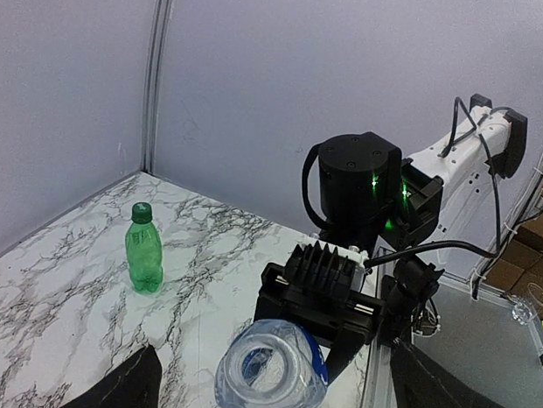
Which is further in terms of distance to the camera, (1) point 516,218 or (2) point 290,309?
(1) point 516,218

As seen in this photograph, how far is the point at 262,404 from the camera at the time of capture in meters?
0.117

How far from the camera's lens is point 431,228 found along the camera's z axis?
0.269 metres

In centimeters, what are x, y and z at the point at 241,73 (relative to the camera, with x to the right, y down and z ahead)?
(-7.2, -31.5, 67.0)

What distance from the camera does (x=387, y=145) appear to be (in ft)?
0.733

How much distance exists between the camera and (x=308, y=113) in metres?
0.657

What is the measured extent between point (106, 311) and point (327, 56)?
2.150ft

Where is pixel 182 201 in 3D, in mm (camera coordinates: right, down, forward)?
(-226, -6, 727)

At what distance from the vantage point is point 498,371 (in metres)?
0.421

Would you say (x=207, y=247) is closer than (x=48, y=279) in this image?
No

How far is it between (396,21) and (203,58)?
18.57 inches

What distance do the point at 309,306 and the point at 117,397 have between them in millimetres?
153

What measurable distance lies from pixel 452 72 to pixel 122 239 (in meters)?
0.777

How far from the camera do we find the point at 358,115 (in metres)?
0.617

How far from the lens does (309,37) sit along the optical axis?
58.0 cm

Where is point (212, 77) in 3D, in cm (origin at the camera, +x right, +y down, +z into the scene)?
(-14.9, -32.2, 69.8)

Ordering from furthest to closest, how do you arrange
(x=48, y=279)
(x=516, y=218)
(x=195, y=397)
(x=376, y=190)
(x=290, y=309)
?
(x=516, y=218) > (x=48, y=279) > (x=195, y=397) > (x=376, y=190) > (x=290, y=309)

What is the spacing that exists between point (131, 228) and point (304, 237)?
0.415 m

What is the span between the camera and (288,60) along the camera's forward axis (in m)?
0.620

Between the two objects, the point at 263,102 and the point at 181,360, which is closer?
the point at 181,360

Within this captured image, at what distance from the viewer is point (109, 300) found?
16.77 inches

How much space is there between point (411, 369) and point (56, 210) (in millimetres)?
748

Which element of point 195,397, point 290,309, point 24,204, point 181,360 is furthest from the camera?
point 24,204
